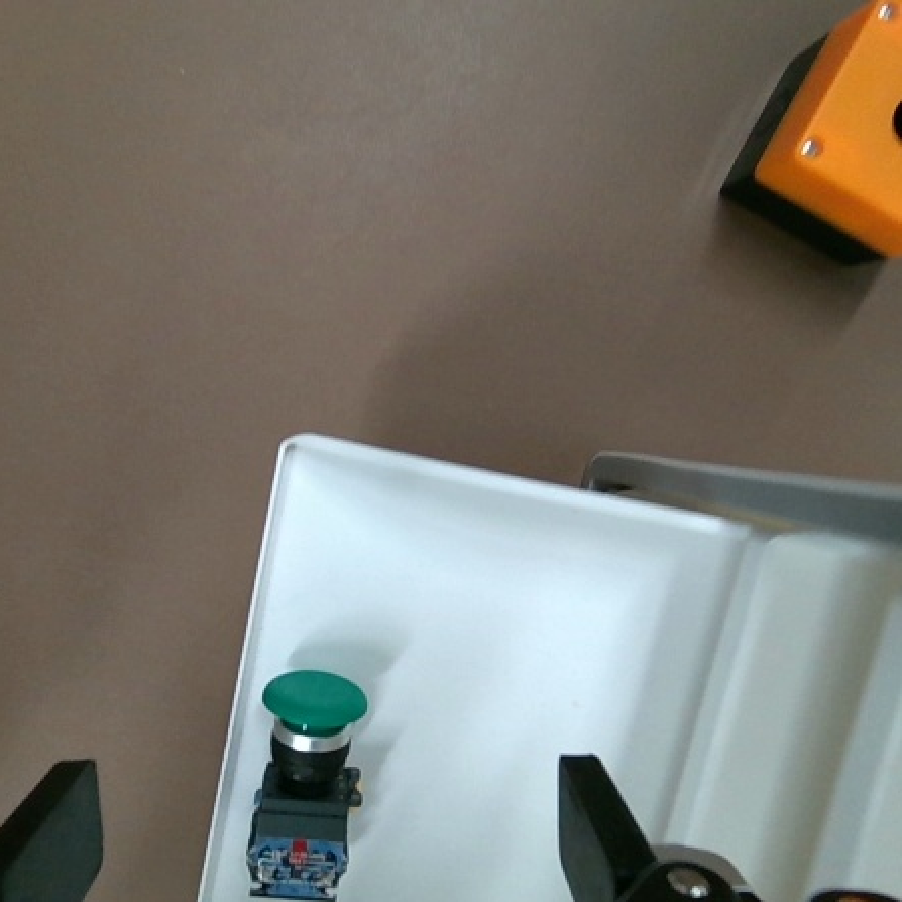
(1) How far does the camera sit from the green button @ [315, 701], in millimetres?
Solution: 278
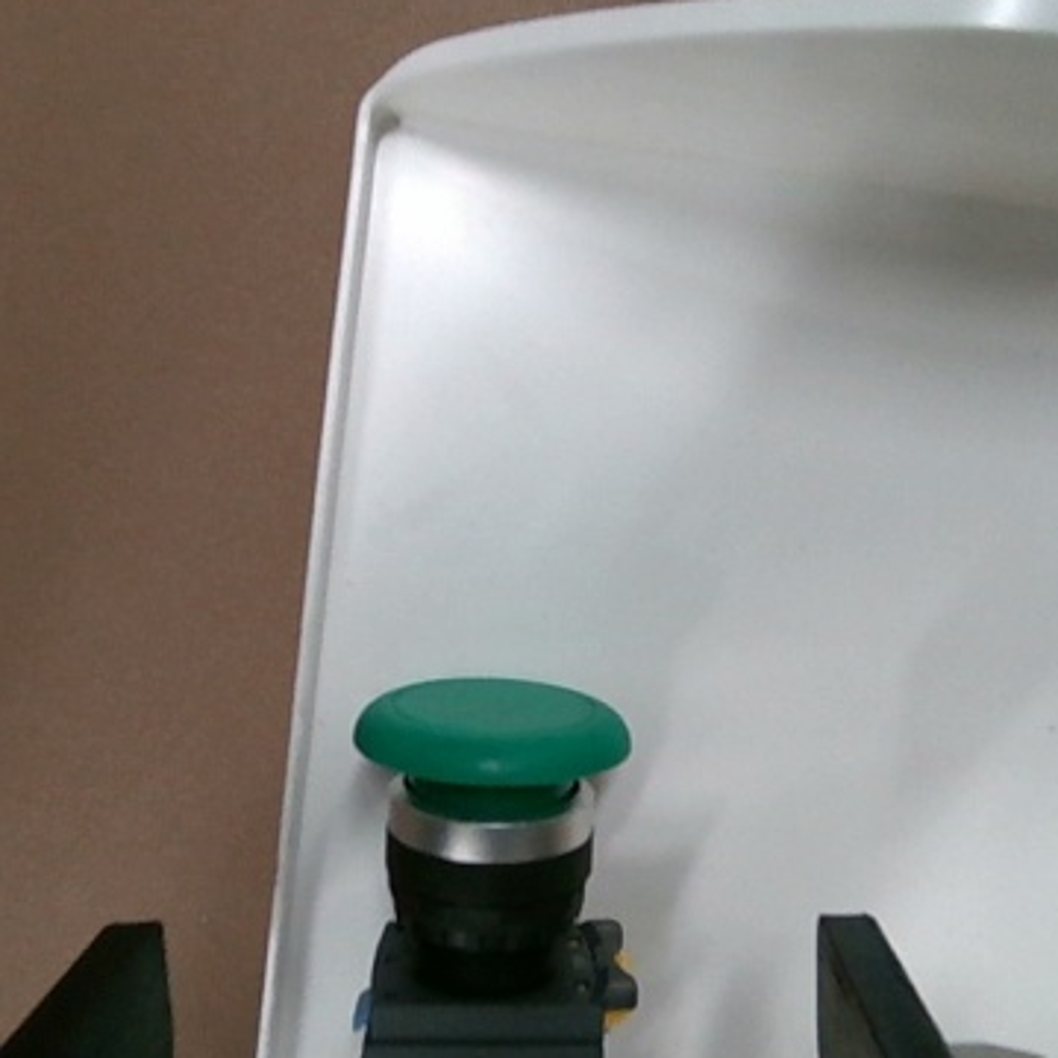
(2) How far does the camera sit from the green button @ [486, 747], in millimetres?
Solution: 148
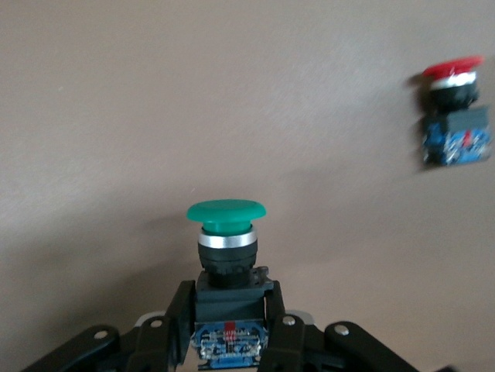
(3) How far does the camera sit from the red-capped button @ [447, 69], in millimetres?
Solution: 220
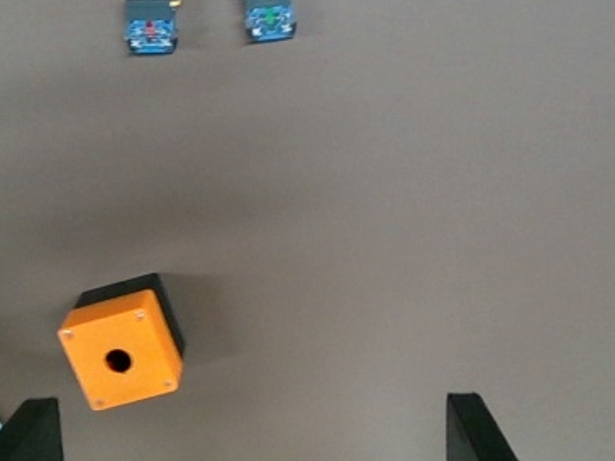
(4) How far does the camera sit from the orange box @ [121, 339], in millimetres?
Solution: 505
